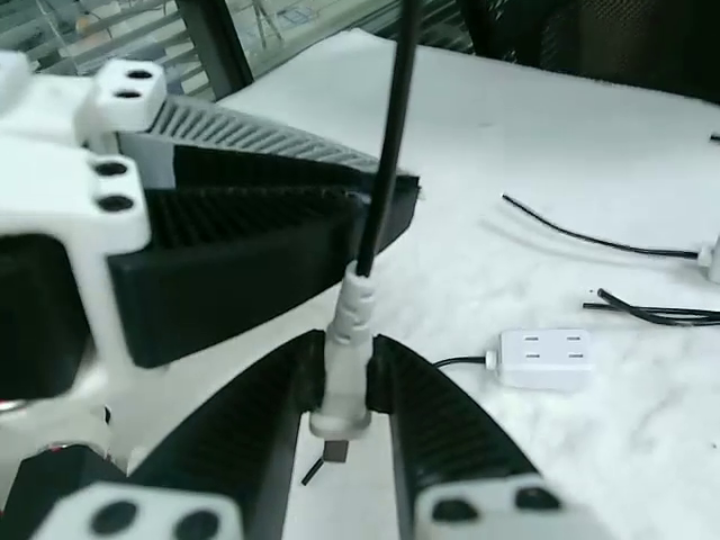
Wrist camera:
Question: Determine the distance from pixel [359, 226] to the loose plug located at [339, 388]. Report lengths in centimeters.
Answer: About 4.4 centimeters apart.

Question: Determine the distance from pixel [656, 158] to pixel [120, 261]. Report lengths in centimeters.
Answer: About 43.5 centimeters apart.

Question: Determine the distance from pixel [131, 263] to pixel [480, 117]. Report lengths in centimeters.
Answer: About 48.6 centimeters apart.

Question: Determine the distance from pixel [435, 87] to pixel [316, 59]. Report lengths in centimeters.
Answer: About 22.3 centimeters apart.

Question: Let me know the depth of the loose plug located at [339, 388]. Report lengths in centimeters.
Answer: Looks like 12.9 centimeters.

